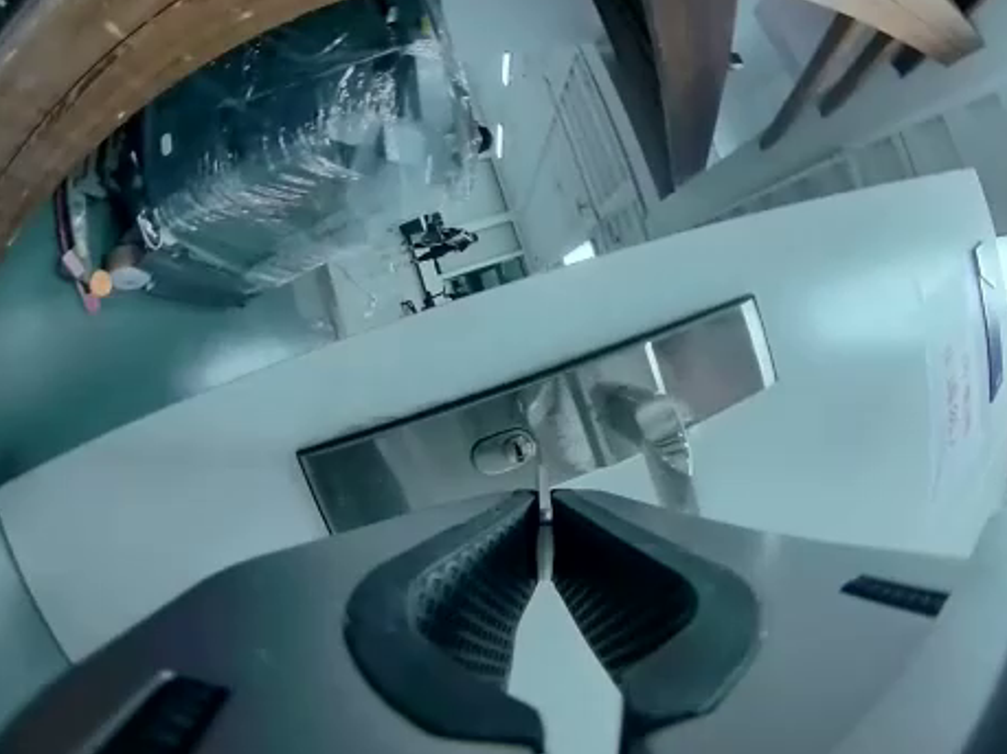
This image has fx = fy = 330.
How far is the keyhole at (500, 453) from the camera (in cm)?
20.0
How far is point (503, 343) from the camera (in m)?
0.202
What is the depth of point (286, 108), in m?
0.473
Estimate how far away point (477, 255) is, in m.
4.234
